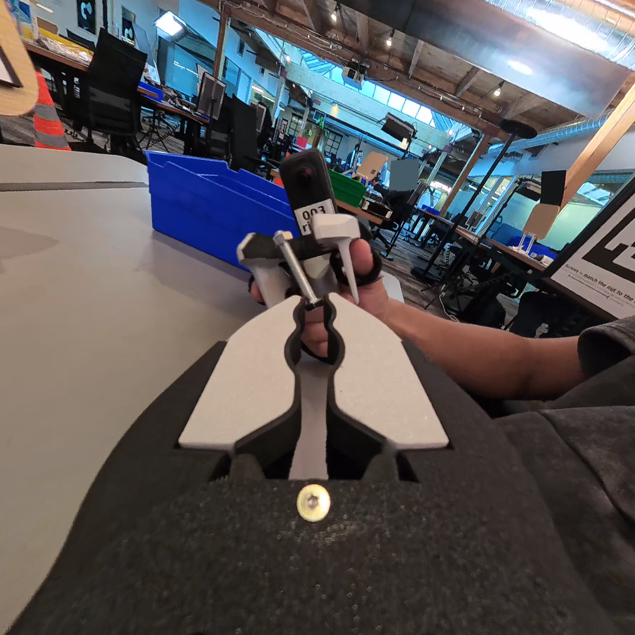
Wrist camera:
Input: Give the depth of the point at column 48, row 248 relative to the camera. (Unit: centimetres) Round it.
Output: Its depth is about 28 centimetres.
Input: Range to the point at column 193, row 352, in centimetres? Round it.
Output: Estimated at 24 centimetres.
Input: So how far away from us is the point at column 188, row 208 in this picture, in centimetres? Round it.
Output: The camera is 36 centimetres from the point at column 188, row 208.
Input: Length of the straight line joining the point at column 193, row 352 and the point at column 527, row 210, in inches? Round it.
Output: Looks like 247 inches.
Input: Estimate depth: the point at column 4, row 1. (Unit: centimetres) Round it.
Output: About 23 centimetres.
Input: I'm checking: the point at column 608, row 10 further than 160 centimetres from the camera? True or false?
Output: true
